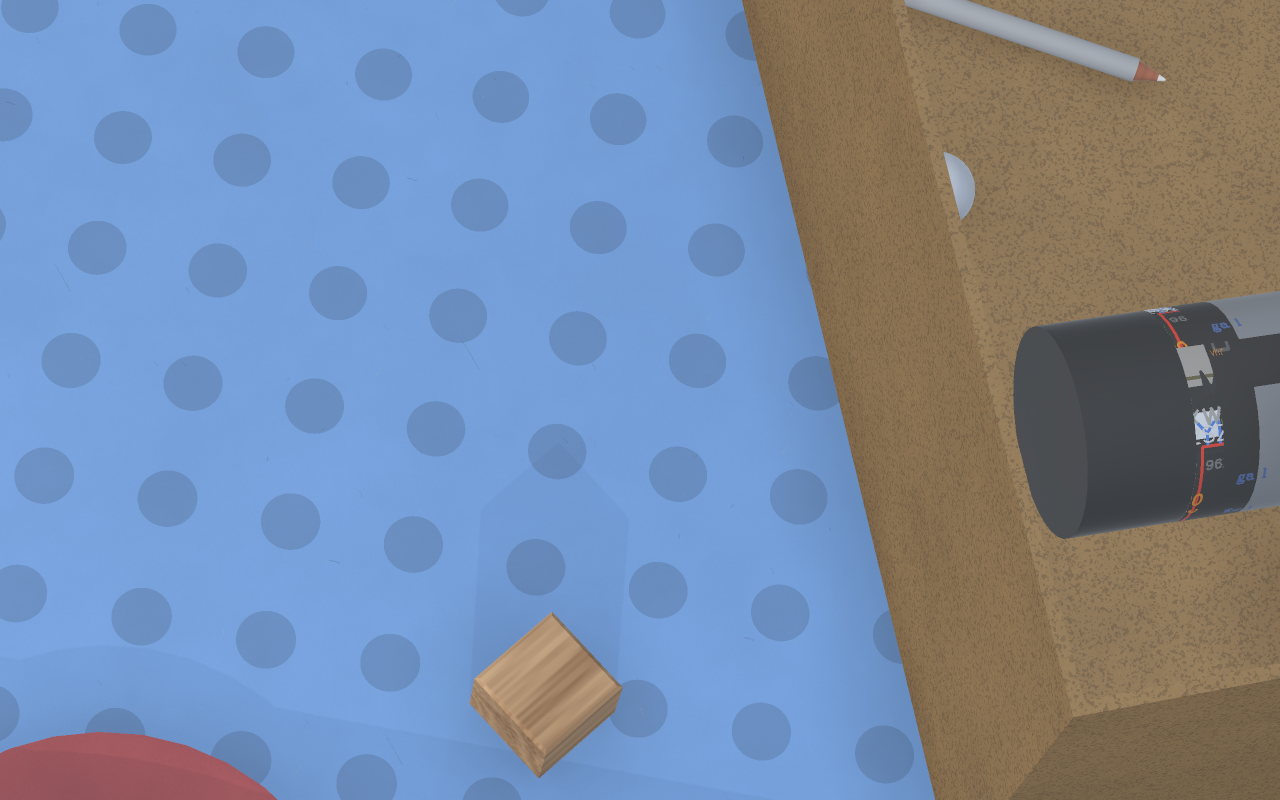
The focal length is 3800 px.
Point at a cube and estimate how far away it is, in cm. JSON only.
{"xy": [545, 694], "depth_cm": 134.6}
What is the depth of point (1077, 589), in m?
1.414
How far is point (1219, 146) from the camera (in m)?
1.480
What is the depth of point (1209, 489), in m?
1.325
